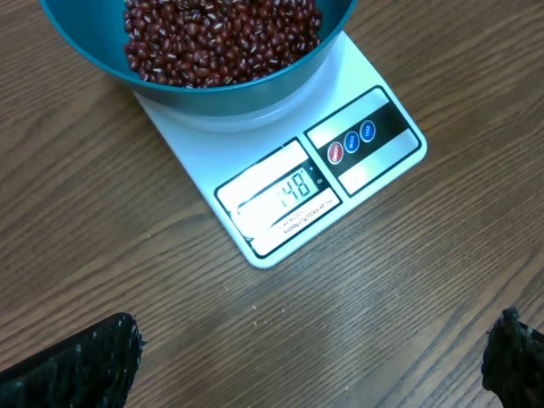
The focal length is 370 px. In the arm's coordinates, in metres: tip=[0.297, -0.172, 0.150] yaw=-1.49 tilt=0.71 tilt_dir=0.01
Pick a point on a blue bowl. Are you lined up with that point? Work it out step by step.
Blue bowl: pixel (87, 20)
Where the gripper would land if it went straight down: (302, 314)
Gap right in the image ≈ -0.126 m
Gap up in the image ≈ 0.159 m
Image right, in the arm's axes = (cos(yaw), sin(yaw)) = (cos(-1.49), sin(-1.49)) = (0.081, -0.997)
Image up, in the arm's axes = (-sin(yaw), cos(yaw)) = (0.997, 0.081)
Move = gap right · image right + gap up · image up = -0.126 · (0.081, -0.997) + 0.159 · (0.997, 0.081) = (0.148, 0.139) m
New position = tip + move = (0.297, -0.172) + (0.148, 0.139) = (0.445, -0.033) m
Distance to move = √(0.148² + 0.139²) = 0.203 m
Lined up (within 0.02 m)? 0.203 ≥ 0.02, so no
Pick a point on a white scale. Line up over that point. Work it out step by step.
White scale: pixel (289, 162)
Where the gripper would land if it went straight down: (302, 314)
Gap right in the image ≈ -0.012 m
Gap up in the image ≈ 0.099 m
Image right, in the arm's axes = (cos(yaw), sin(yaw)) = (cos(-1.49), sin(-1.49)) = (0.081, -0.997)
Image up, in the arm's axes = (-sin(yaw), cos(yaw)) = (0.997, 0.081)
Move = gap right · image right + gap up · image up = -0.012 · (0.081, -0.997) + 0.099 · (0.997, 0.081) = (0.098, 0.020) m
New position = tip + move = (0.297, -0.172) + (0.098, 0.020) = (0.395, -0.152) m
Distance to move = √(0.098² + 0.020²) = 0.100 m
Lined up already (within 0.02 m)? 0.100 ≥ 0.02, so no
